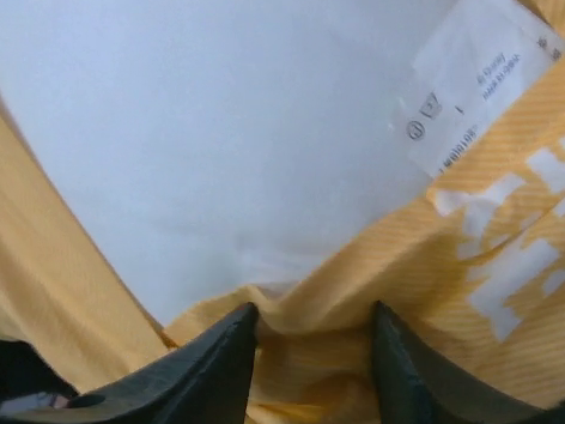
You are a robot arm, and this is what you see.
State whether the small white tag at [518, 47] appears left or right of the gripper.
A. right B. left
A
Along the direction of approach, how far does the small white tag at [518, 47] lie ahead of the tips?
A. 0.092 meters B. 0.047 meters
B
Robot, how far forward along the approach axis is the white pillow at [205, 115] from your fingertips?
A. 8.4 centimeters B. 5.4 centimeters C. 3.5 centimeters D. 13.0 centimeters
B
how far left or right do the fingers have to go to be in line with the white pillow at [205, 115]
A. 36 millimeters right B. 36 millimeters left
B
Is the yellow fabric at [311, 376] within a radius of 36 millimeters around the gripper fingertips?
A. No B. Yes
B
